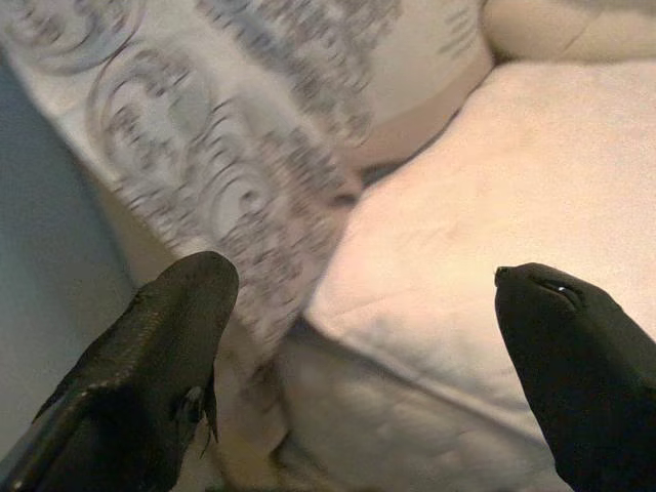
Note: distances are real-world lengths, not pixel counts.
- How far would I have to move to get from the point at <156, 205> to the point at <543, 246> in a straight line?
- ~15.5 inches
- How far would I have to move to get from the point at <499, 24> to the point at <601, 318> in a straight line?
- ~37.5 inches
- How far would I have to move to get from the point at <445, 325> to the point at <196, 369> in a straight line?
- ~13.9 inches
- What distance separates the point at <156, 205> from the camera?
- Depth: 12.0 inches.
